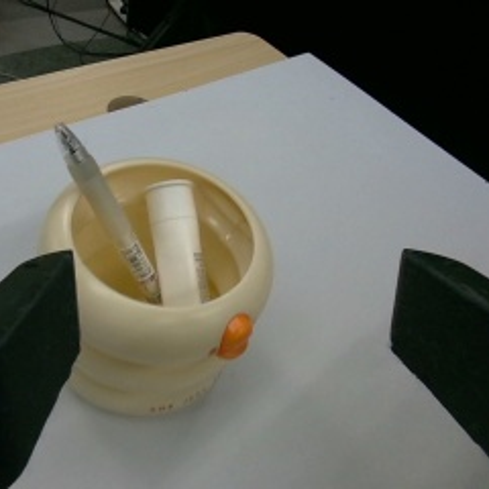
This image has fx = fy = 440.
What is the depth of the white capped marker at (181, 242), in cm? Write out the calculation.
Physical size: about 2.1 cm
Edge pixels: (155, 246), (199, 240)
Size in the image = sqrt((199 - 155)^2 + (246 - 240)^2) = 44 px
Depth = focal length * physical size / size in the image = 440 * 2.1 / 44 = 21.0 cm
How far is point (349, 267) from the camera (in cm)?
33.2
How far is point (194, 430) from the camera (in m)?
0.235
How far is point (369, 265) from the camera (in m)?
0.337
